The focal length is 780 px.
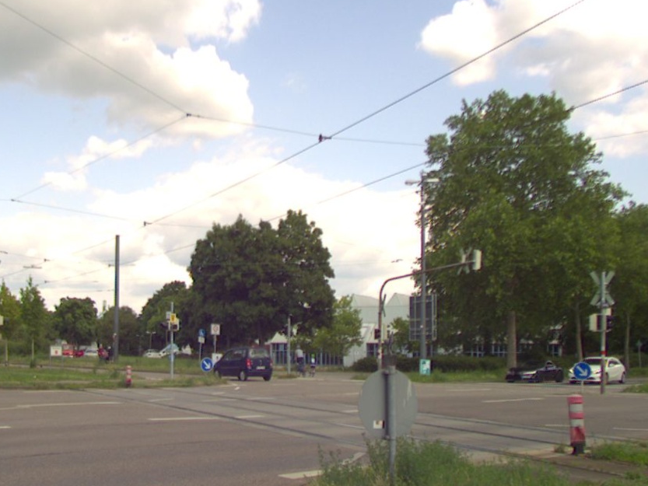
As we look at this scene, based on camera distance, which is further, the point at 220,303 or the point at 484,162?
the point at 220,303

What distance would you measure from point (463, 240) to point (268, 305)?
55.7 ft

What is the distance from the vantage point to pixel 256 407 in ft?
66.6

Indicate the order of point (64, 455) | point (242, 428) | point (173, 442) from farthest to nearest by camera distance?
point (242, 428) > point (173, 442) > point (64, 455)

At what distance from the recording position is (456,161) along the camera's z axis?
2082 inches

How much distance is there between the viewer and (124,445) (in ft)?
35.7

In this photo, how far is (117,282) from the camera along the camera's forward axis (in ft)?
219

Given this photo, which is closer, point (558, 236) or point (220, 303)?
point (558, 236)

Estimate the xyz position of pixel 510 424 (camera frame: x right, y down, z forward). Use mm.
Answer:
(3704, 3604, 16369)

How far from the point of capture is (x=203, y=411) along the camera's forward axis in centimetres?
1853

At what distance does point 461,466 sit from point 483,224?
4154 centimetres

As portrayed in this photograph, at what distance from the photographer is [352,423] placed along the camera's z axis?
16.0 meters

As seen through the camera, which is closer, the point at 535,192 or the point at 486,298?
the point at 535,192

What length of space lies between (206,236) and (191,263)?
2.66m

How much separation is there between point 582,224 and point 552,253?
2.22 meters

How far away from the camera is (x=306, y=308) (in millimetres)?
68309

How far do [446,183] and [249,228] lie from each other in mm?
18259

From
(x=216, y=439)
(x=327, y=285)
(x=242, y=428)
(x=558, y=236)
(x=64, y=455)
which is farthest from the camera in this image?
(x=327, y=285)

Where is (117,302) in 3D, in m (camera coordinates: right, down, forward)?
(-18.23, 4.96, 66.66)

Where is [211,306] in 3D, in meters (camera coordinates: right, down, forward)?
(-9.01, 4.91, 61.83)

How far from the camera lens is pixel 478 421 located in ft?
56.1

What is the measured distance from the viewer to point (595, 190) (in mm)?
52350

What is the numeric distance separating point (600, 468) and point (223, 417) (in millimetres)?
9036
